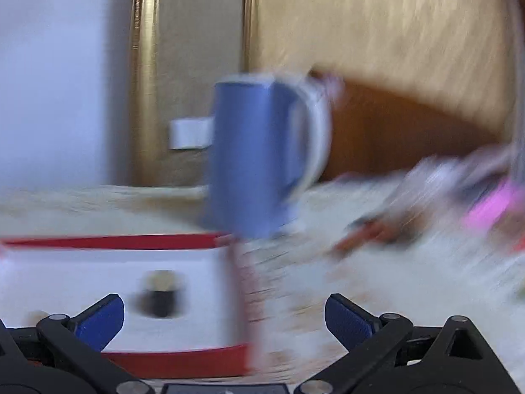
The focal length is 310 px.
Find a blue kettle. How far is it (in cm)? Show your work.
Location: (271, 136)
Endpoints: (264, 238), (273, 76)
Size in pixels = sqrt((273 - 264)^2 + (238 - 76)^2) = 162 px
Real size ≈ 22.8 cm
Depth = focal length * real size / size in pixels = 310 * 22.8 / 162 = 43.6 cm
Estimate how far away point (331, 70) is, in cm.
106.5
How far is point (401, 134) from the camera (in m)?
1.161
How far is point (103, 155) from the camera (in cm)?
95.7
